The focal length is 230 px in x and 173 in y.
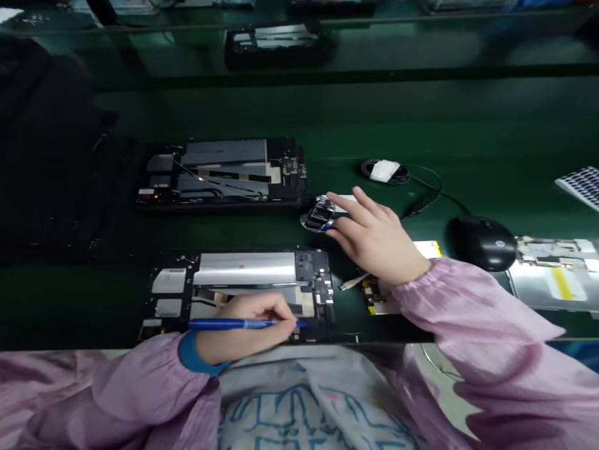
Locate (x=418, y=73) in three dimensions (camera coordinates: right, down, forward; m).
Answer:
(0.548, -0.949, 1.230)

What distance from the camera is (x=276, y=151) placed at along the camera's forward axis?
0.368m

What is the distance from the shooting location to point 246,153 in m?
0.368

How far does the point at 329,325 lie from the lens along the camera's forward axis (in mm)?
294

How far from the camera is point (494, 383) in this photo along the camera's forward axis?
0.823ft

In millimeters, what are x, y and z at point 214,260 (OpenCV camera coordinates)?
(-121, 66, 308)

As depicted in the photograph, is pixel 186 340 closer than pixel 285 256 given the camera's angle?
Yes

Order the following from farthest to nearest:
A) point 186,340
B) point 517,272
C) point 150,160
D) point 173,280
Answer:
point 517,272, point 150,160, point 173,280, point 186,340

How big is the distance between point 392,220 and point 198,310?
11.28 inches

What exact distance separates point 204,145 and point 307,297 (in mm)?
350

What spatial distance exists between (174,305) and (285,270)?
0.157m

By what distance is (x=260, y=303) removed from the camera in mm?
230

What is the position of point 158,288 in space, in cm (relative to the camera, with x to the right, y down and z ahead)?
(-19.0, 11.3, 28.3)

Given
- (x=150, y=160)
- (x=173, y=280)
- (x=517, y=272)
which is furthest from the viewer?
(x=517, y=272)

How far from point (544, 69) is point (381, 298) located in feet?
5.965

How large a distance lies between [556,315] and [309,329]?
0.345 m

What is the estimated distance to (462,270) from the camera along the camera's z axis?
0.270 m

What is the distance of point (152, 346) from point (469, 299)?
1.051 ft

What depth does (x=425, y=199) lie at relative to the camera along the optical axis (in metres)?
0.424

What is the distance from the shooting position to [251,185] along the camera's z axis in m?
0.343

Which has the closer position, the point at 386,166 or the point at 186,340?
the point at 186,340

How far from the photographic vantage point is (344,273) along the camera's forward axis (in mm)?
367

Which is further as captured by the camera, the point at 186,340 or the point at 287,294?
the point at 287,294
